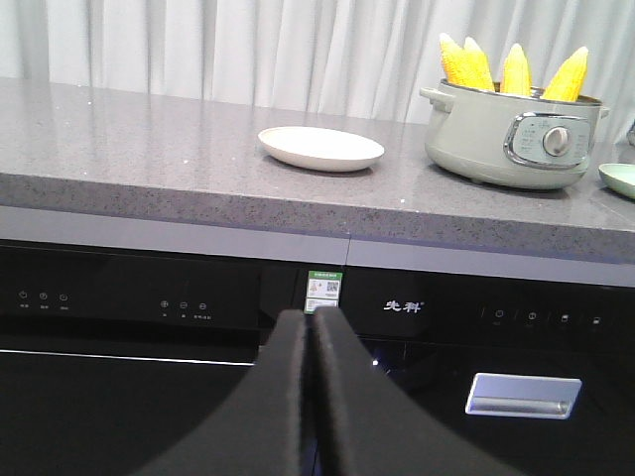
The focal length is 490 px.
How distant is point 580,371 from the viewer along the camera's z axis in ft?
2.391

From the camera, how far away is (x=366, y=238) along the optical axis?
0.624 metres

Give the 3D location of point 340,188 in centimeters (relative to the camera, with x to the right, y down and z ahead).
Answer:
(4.3, -3.8, 65.4)

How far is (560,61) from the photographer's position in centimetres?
116.9

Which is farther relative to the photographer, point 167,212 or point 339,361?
point 167,212

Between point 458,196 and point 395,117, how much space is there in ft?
1.891

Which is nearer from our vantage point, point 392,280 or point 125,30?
point 392,280

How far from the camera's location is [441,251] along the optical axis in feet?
2.095

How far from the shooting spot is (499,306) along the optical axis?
2.225ft

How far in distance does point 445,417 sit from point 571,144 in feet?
1.426

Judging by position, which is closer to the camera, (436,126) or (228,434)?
(228,434)

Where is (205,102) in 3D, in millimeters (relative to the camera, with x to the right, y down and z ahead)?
(-239, -268, 1146)

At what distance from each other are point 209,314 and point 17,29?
86.6 cm

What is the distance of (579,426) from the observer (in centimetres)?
77.1

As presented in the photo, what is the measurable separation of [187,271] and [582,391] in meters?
0.606

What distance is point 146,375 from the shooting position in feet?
2.205

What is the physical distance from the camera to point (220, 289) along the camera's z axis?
64.7 cm
